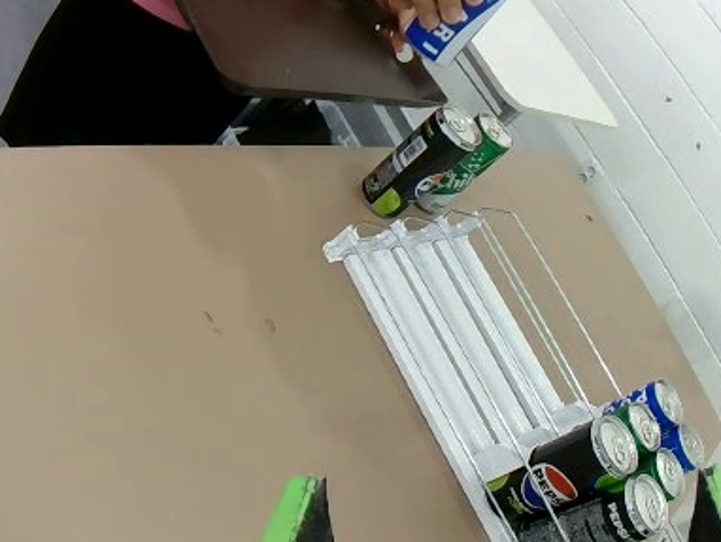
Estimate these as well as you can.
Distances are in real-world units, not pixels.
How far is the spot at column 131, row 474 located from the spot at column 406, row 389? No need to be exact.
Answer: 28 centimetres
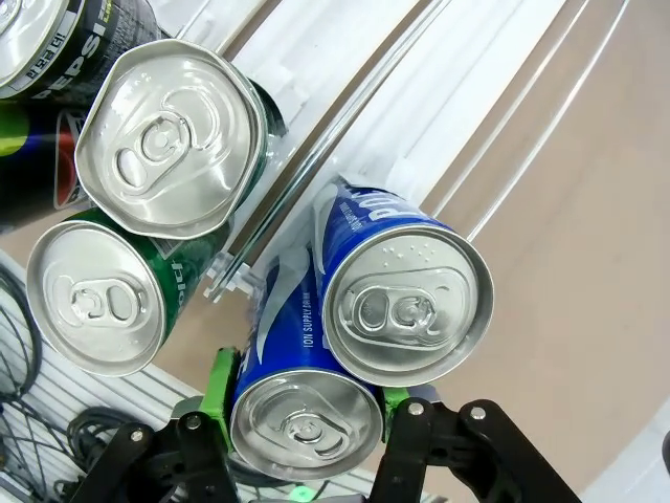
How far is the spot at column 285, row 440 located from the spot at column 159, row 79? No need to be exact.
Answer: 11 centimetres
